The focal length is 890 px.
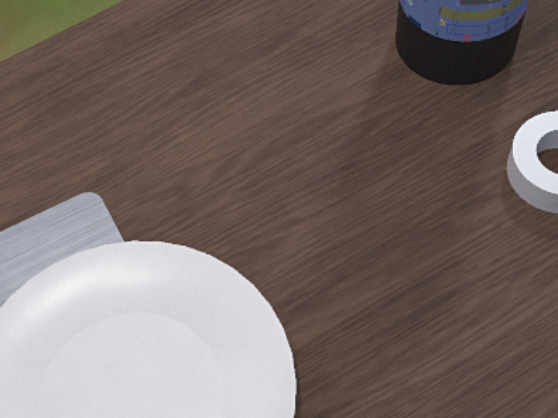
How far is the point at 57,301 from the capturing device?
1.596 feet

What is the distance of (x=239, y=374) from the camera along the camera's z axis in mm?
463

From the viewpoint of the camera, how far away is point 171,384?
46.6cm

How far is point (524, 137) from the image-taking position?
52.0cm
